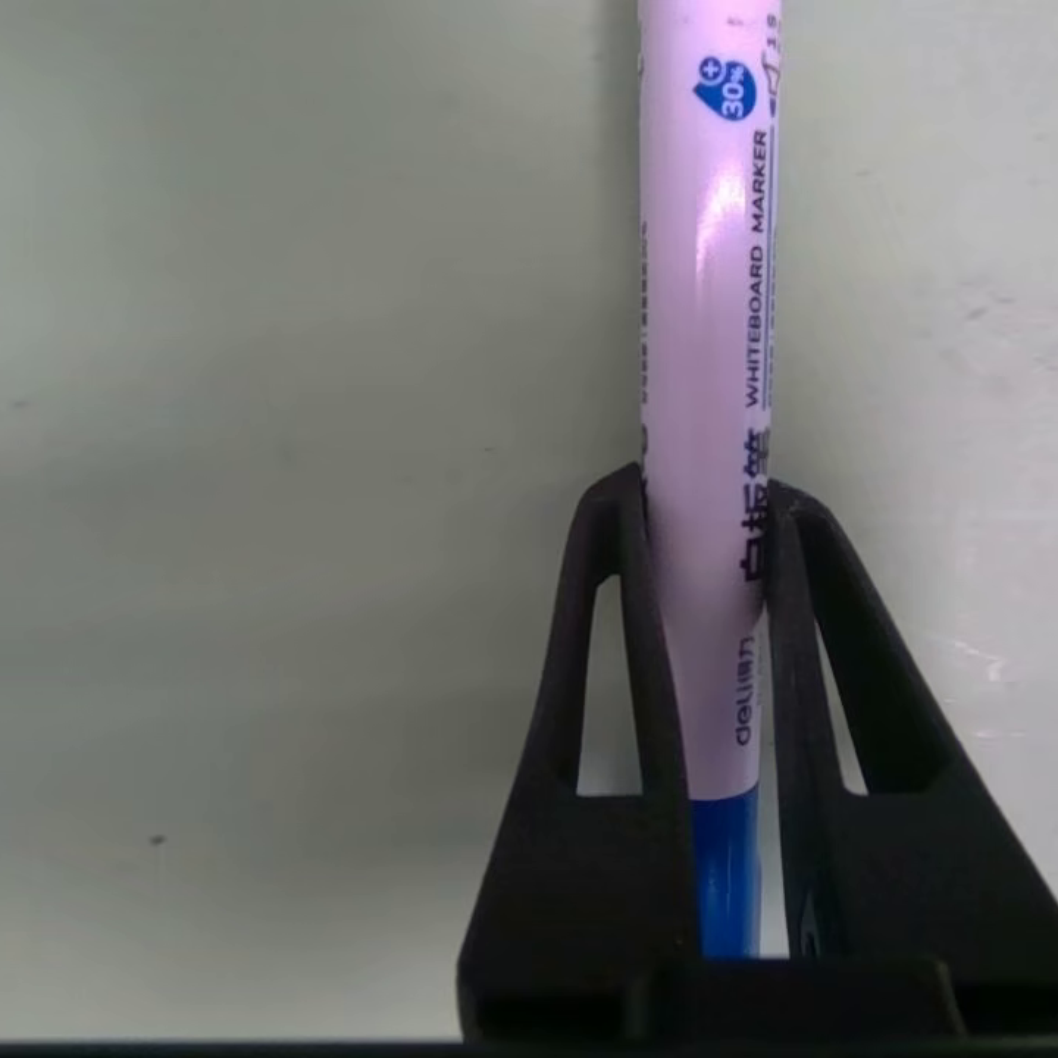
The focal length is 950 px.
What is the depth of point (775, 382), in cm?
12.5
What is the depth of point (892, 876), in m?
0.073
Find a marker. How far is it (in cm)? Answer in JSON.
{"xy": [704, 296], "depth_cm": 10.7}
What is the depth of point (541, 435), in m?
0.127
